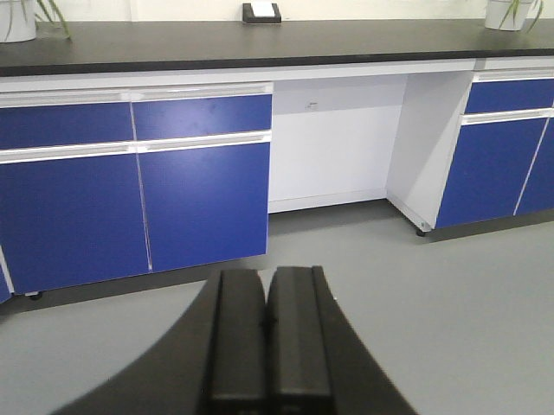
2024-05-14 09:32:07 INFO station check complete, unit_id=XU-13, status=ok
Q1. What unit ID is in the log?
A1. It's XU-13.

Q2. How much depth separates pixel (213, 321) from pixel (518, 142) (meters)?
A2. Approximately 1.51 m.

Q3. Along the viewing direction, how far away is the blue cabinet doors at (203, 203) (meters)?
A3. Approximately 1.32 m.

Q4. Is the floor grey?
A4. Yes, it's grey.

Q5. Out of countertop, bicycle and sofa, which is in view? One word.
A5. Countertop

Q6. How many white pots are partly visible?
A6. There are two white pots partly visible.

